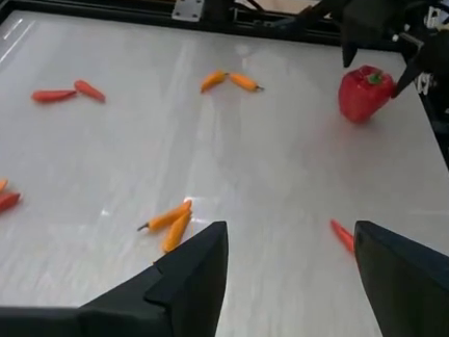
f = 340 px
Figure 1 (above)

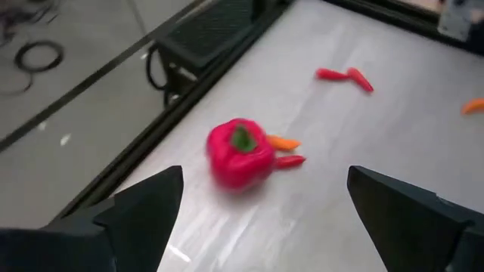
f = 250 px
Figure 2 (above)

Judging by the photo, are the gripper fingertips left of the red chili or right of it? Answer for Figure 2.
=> Left
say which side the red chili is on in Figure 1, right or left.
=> Left
